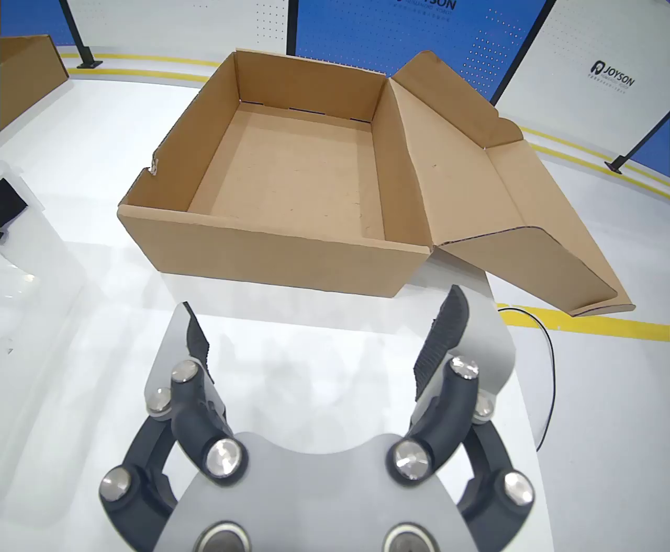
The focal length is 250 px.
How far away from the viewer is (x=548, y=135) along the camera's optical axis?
1.868 meters

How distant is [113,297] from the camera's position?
191 mm

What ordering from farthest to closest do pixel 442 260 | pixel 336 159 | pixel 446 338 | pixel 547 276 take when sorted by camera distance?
pixel 336 159 > pixel 442 260 > pixel 547 276 > pixel 446 338

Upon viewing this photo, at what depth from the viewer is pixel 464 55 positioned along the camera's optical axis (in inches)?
60.36

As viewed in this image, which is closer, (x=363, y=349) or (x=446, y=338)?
(x=446, y=338)

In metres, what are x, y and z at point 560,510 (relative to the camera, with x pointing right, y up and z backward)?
(0.796, -0.763, -0.742)

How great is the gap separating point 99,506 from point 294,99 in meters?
0.457

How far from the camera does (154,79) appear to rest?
65.02 inches

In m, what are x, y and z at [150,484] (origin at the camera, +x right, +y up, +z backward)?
(-0.047, -0.056, -0.067)

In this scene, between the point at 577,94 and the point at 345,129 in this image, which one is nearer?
the point at 345,129

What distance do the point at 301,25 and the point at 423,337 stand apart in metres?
2.188

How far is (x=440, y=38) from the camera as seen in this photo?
4.853 ft

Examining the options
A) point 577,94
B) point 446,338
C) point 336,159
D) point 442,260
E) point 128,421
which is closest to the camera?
point 446,338

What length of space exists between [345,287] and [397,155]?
161mm

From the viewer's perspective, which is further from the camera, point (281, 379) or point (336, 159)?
point (336, 159)

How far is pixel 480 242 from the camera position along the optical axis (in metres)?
0.171

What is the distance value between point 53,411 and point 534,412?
1293 mm

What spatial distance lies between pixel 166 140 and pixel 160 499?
0.747ft

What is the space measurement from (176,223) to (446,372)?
16.6cm

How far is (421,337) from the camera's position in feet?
0.676

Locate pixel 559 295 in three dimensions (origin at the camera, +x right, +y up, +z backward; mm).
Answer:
(210, -14, -210)

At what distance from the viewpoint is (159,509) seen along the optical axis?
62 millimetres

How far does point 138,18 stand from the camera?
5.174 feet
